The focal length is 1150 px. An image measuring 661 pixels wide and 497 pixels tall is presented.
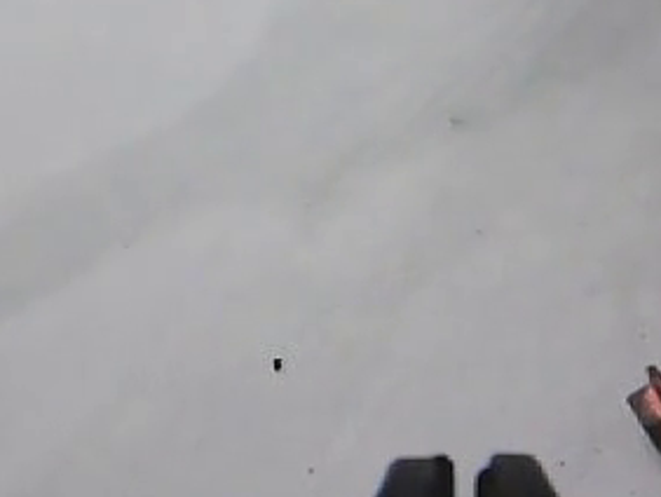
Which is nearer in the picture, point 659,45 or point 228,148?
point 659,45

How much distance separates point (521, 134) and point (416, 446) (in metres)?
0.09

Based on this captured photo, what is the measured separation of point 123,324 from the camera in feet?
1.15

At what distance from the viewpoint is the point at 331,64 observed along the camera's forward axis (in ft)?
1.19

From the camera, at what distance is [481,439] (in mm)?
264

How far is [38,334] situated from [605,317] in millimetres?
187

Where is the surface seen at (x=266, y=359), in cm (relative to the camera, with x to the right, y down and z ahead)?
(-1.7, 3.0, 31.2)

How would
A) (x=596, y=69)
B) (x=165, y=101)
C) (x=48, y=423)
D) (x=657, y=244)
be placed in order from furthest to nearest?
1. (x=165, y=101)
2. (x=48, y=423)
3. (x=596, y=69)
4. (x=657, y=244)

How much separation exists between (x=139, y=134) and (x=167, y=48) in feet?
0.13

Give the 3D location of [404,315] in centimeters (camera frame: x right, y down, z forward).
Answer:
(1.9, 1.7, 29.5)

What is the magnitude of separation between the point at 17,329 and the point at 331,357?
122mm

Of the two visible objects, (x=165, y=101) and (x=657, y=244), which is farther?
(x=165, y=101)

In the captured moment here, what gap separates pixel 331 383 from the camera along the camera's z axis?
0.971 ft

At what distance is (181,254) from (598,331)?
14.1cm

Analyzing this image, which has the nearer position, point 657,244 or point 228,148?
point 657,244

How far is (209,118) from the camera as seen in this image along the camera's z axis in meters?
0.38

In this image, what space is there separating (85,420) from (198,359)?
38 millimetres

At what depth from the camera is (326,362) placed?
0.30 meters

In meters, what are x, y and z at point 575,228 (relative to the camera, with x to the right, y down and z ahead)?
(0.061, -0.005, 0.280)

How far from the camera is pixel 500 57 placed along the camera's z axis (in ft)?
1.07

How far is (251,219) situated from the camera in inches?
13.58

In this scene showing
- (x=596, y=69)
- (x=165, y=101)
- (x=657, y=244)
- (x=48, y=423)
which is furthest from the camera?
(x=165, y=101)

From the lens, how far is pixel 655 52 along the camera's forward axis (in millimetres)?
296
